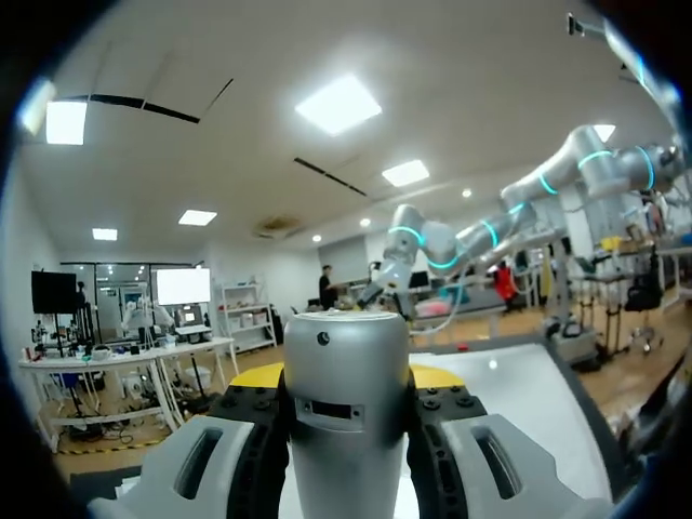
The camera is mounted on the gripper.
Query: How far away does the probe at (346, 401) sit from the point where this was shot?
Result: 2.8 in
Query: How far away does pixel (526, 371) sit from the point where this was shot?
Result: 15.4 in
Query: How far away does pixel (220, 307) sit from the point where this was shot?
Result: 167.5 in
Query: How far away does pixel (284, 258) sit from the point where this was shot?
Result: 235.4 in
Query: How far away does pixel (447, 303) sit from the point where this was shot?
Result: 67.2 in
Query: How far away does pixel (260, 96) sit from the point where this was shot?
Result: 55.3 in
